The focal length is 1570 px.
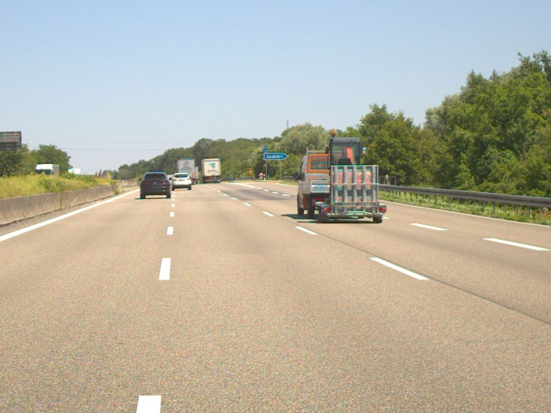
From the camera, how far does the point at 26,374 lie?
39.5 feet

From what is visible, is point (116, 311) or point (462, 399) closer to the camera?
point (462, 399)

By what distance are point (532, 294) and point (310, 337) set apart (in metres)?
6.46

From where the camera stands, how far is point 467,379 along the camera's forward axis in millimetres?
11850

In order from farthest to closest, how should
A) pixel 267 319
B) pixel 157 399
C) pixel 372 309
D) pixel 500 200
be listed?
pixel 500 200, pixel 372 309, pixel 267 319, pixel 157 399

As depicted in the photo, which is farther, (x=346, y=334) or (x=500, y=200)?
(x=500, y=200)

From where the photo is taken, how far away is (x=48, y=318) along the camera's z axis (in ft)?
54.8

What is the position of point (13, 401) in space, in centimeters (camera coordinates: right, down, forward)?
(-177, 132, 1062)

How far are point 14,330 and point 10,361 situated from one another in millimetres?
2672

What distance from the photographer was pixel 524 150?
74800mm

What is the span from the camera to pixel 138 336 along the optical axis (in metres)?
14.8

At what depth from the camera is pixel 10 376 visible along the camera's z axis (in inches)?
469

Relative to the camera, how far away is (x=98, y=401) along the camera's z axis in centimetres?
1060

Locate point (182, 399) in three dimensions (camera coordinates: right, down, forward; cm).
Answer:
(-64, 131, 1071)

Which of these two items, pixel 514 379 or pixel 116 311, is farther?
pixel 116 311

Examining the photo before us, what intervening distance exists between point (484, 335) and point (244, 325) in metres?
2.47

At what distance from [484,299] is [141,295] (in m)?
4.30

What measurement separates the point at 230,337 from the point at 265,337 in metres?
0.33

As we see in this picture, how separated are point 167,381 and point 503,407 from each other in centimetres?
256

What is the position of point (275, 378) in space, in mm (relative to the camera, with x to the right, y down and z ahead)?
(2, 1287, 11849)

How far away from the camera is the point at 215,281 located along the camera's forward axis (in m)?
22.4

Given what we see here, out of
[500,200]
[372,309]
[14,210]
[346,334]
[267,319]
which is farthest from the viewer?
[500,200]

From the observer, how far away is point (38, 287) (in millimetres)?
20862
